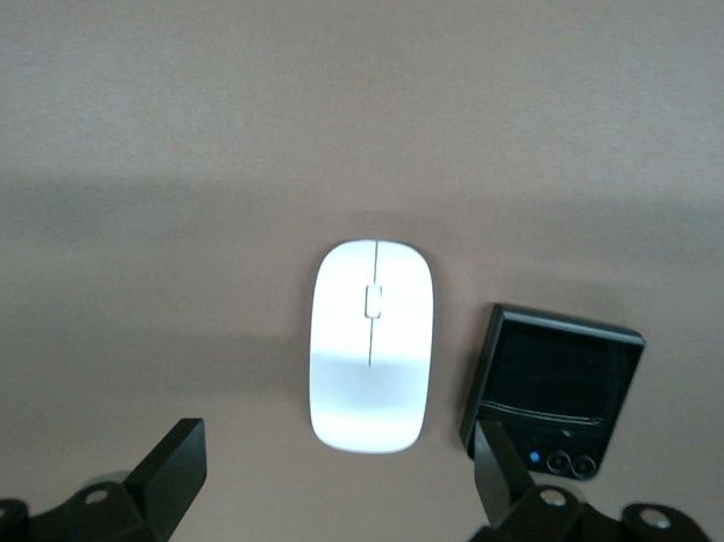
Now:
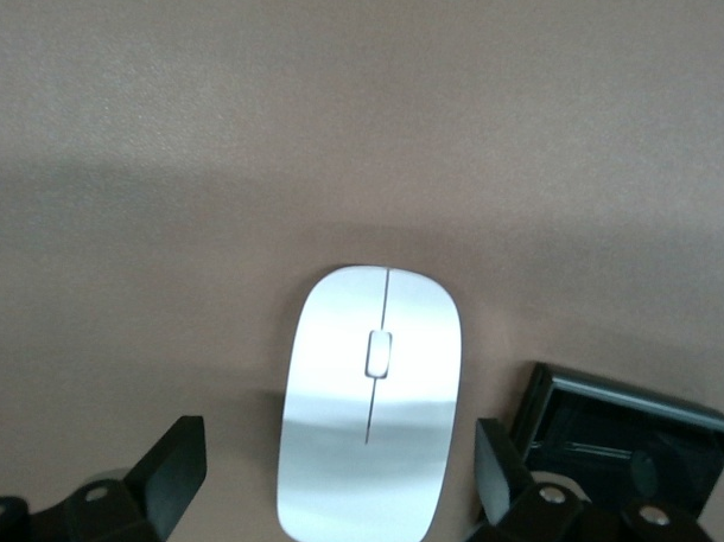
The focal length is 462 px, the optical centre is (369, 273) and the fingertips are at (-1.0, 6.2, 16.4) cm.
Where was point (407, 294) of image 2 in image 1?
[392, 258]
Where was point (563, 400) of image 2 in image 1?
[511, 327]
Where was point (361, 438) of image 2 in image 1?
[365, 364]
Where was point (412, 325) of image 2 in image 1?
[397, 281]
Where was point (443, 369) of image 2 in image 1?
[419, 310]
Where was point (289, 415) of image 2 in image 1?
[314, 353]
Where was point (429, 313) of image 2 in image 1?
[409, 272]
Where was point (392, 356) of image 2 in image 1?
[383, 302]
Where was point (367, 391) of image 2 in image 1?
[367, 329]
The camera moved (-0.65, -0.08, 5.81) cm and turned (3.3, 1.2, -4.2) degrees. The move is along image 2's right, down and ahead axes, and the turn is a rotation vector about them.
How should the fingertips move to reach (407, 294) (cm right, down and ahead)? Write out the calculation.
Match in image 1: (392, 258)
Lens distortion: small
With the camera's turn undone = (392, 258) rotated by (-3.3, -1.2, 4.2) degrees = (382, 286)
Parallax in x = 382 - 407 = -25 px
Pixels from centre = 382 - 369 = 13 px
Depth = (focal length * move right - pixels from centre * move ahead) / parallax = (462 * (-0.65) - 13 * 5.81) / (-25) = (-300.3 - 75.53) / (-25) = -375.83 / (-25) = 15.0 cm
Right of the camera = (x - centre x) * depth / focal length = (407 - 369) * 15.0 / 462 = 1.2 cm
Down from the camera = (y - centre y) * depth / focal length = (294 - 273) * 15.0 / 462 = 0.7 cm
Offset = (right, down, depth) - fingertips = (1.2, 0.7, 15.0) - (-1.0, 6.2, 16.4) = (2.2, -5.5, -1.4) cm
Would closing now pinch that exact spot? no
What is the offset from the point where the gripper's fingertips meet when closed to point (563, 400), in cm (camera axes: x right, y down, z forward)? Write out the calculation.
Match in image 1: (511, 327)
Lens distortion: small
With the camera's turn undone = (511, 327) rotated by (-3.3, -1.2, 4.2) degrees = (496, 364)
Parallax in x = 496 - 563 = -67 px
Pixels from centre = 496 - 369 = 127 px
Depth = (focal length * move right - pixels from centre * move ahead) / parallax = (462 * (-0.65) - 127 * 5.81) / (-67) = (-300.3 - 737.87) / (-67) = -1038.17 / (-67) = 15.5 cm
Right of the camera = (x - centre x) * depth / focal length = (563 - 369) * 15.5 / 462 = 6.5 cm
Down from the camera = (y - centre y) * depth / focal length = (400 - 273) * 15.5 / 462 = 4.3 cm
Offset = (right, down, depth) - fingertips = (6.5, 4.3, 15.5) - (-1.0, 6.2, 16.4) = (7.5, -1.9, -0.9) cm
Would closing now pinch that exact spot? no
